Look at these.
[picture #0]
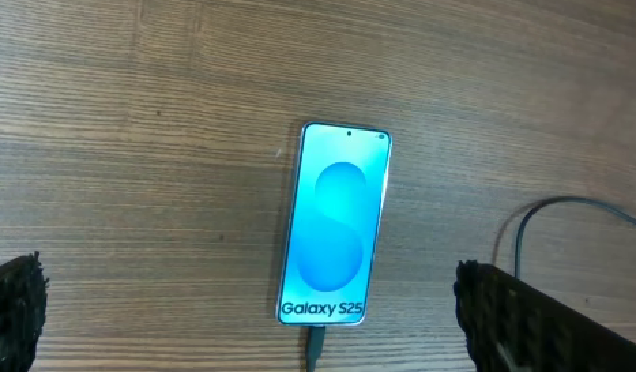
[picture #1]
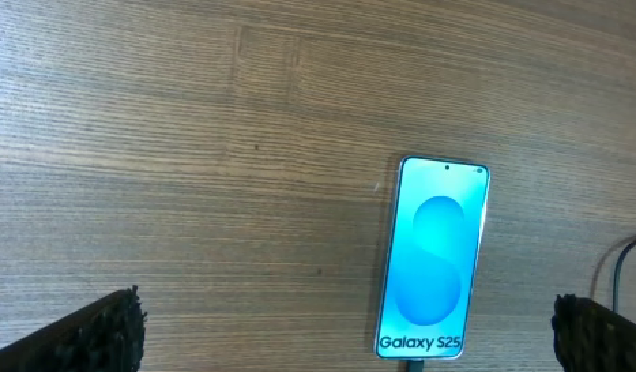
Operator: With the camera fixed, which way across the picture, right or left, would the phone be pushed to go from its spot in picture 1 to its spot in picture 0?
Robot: left
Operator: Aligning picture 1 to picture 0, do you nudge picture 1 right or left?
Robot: left
